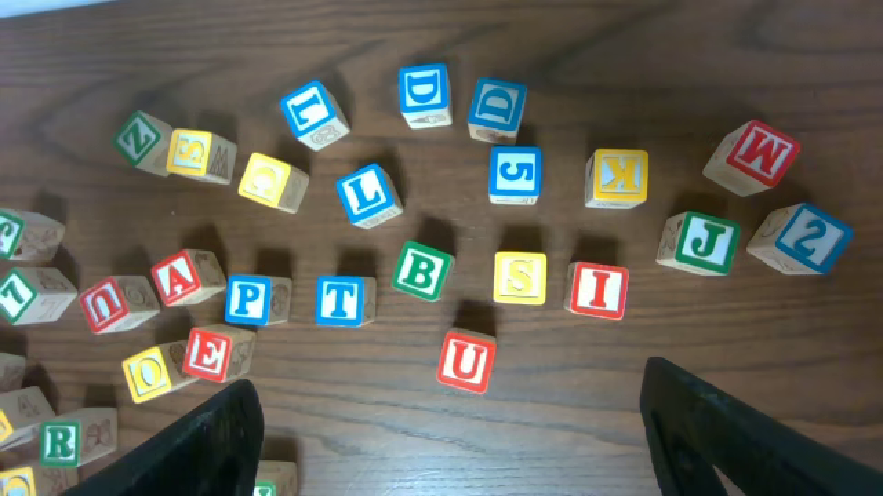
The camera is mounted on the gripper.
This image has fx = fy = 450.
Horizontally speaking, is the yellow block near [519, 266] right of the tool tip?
yes

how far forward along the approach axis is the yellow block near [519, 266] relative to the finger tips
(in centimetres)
16.3 cm

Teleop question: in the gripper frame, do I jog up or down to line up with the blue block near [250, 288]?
down

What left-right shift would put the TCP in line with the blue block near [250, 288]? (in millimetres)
left 121 mm

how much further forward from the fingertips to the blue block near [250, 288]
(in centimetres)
17.6 cm

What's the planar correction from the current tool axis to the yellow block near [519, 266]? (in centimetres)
right 4.7 cm, down 4.9 cm

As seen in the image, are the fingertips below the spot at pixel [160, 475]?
no

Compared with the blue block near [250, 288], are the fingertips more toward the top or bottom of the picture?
bottom

